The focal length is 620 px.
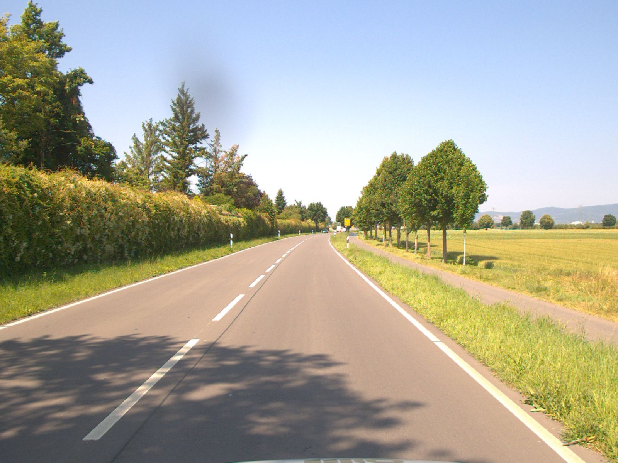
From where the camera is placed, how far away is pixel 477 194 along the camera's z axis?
44049 mm

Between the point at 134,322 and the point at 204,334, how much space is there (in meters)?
1.85

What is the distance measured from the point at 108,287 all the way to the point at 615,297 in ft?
48.7

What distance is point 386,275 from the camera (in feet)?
60.1

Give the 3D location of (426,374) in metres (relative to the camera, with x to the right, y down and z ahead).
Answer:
(1.27, 1.48, 6.74)

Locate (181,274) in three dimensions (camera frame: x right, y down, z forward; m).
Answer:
(-4.25, 1.39, 20.90)

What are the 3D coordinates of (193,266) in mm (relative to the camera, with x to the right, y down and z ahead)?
(-4732, 1371, 25628)

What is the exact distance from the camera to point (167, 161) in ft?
224

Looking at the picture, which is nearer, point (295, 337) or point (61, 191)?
point (295, 337)

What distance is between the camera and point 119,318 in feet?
35.5

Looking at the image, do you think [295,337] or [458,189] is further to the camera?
[458,189]

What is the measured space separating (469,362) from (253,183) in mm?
72580

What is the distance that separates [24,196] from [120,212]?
7.63 meters

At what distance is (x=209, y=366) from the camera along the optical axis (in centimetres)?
691

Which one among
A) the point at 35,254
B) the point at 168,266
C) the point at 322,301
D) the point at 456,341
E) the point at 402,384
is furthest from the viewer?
the point at 168,266

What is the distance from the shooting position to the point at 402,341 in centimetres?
859

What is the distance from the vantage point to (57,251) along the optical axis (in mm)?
18471

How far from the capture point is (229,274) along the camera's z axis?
2103 cm

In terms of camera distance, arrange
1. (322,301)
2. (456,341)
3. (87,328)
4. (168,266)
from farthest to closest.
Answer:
(168,266)
(322,301)
(87,328)
(456,341)

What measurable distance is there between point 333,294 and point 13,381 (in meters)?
8.90

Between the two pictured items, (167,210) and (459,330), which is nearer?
(459,330)

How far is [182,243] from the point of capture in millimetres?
35174

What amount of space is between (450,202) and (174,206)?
1979cm
